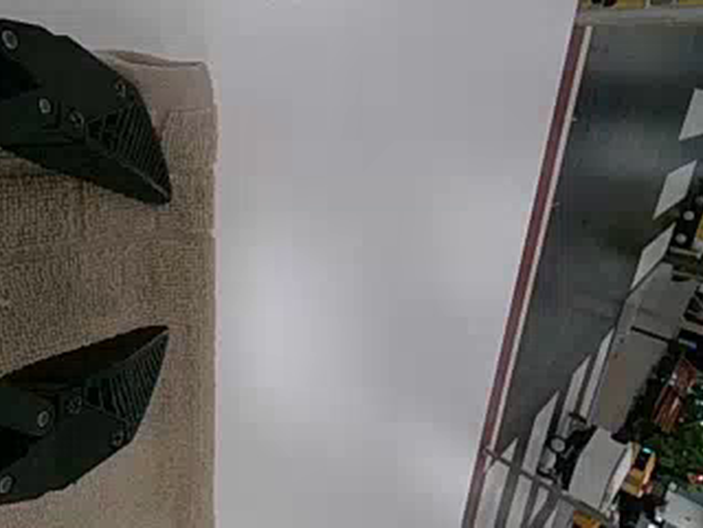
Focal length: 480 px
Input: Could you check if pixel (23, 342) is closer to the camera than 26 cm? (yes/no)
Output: yes
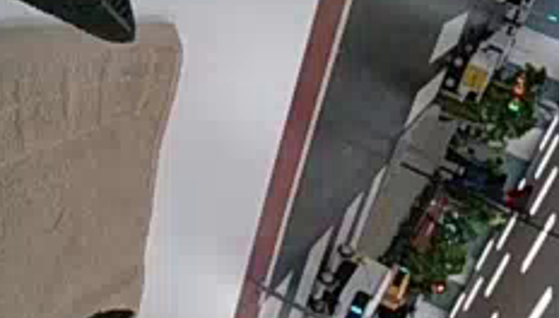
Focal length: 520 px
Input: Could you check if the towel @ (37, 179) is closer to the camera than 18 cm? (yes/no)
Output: no
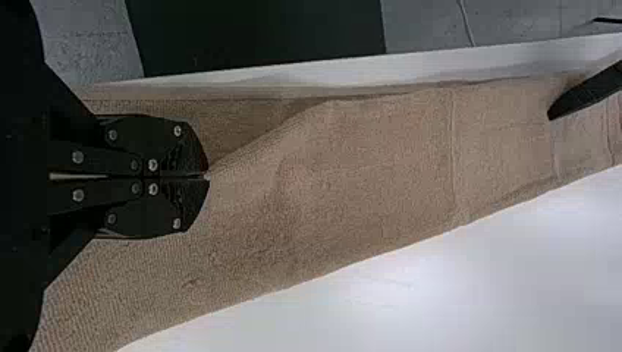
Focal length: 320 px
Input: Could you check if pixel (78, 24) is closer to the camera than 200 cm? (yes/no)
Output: yes
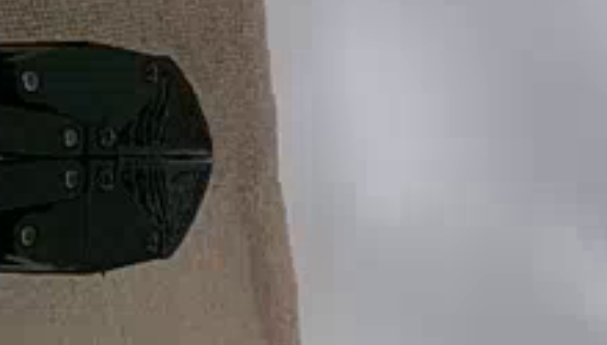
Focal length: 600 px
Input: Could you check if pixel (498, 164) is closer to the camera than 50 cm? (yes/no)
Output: yes
